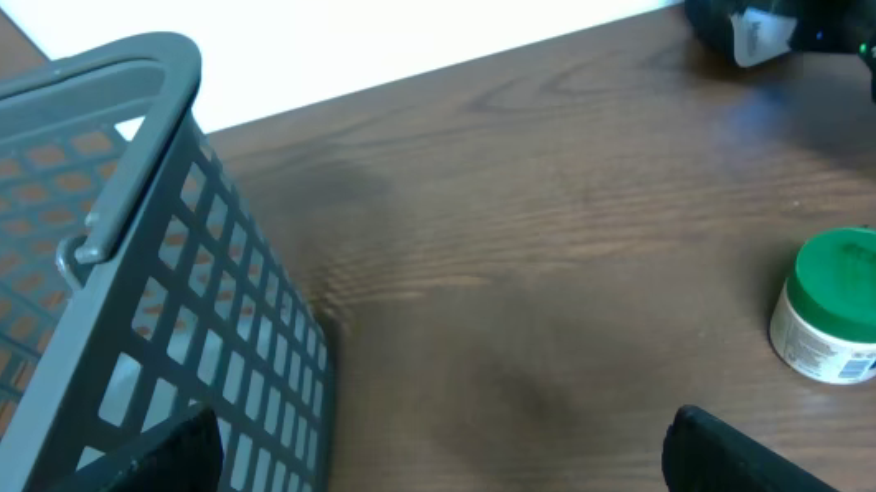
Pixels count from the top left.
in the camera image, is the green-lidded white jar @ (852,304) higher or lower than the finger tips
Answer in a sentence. The green-lidded white jar @ (852,304) is higher in the camera image.
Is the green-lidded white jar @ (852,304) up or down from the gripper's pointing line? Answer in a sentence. In gripper coordinates, the vertical direction toward the green-lidded white jar @ (852,304) is down.
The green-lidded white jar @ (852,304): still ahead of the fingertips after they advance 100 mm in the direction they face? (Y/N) Y
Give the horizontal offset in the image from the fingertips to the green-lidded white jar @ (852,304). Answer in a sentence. The left/right displacement of the green-lidded white jar @ (852,304) relative to the tool tip is 229 mm to the right.
